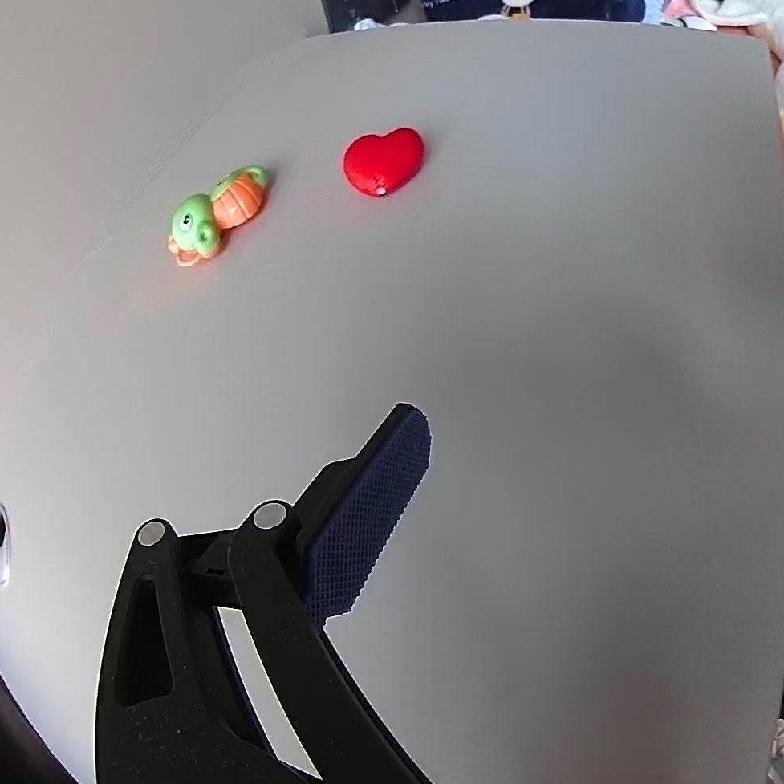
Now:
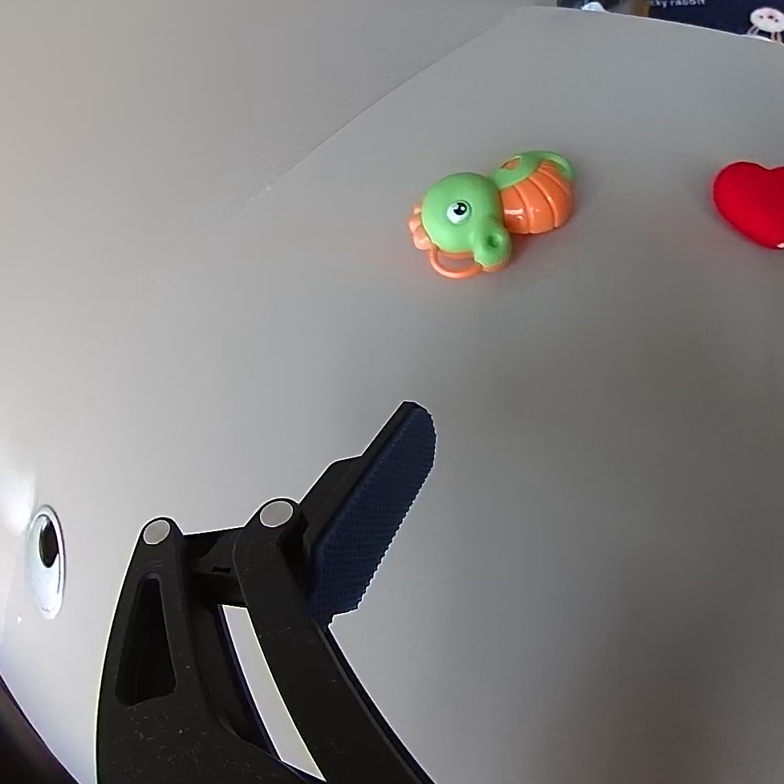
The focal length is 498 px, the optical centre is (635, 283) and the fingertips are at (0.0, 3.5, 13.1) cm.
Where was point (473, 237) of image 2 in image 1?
[193, 237]
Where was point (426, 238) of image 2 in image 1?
[175, 244]
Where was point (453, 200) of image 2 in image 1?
[183, 214]
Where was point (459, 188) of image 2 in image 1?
[188, 205]
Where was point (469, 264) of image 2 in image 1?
[195, 256]
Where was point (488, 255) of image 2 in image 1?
[203, 248]
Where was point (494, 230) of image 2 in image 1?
[205, 229]
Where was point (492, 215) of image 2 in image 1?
[205, 219]
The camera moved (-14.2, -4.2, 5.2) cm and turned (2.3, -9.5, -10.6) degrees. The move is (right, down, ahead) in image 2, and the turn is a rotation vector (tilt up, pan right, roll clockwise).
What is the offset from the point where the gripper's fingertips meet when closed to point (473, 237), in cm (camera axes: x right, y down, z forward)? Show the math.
Same point in image 1: (193, 237)
Lens distortion: too large to triangulate
Depth ≈ 18.3 cm
Right of the camera ≈ -6.2 cm
Down from the camera ≈ -1.8 cm
Offset = (right, down, depth) - fingertips = (-6.2, -1.8, 18.3) - (0.0, 3.5, 13.1) = (-6.2, -5.3, 5.2) cm
Between the fingers? no
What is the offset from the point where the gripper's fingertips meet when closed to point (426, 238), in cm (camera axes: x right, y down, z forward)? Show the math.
Same point in image 1: (175, 244)
Lens distortion: too large to triangulate
Depth ≈ 18.8 cm
Right of the camera ≈ -8.5 cm
Down from the camera ≈ -1.8 cm
Offset = (right, down, depth) - fingertips = (-8.5, -1.8, 18.8) - (0.0, 3.5, 13.1) = (-8.5, -5.3, 5.7) cm
Between the fingers? no
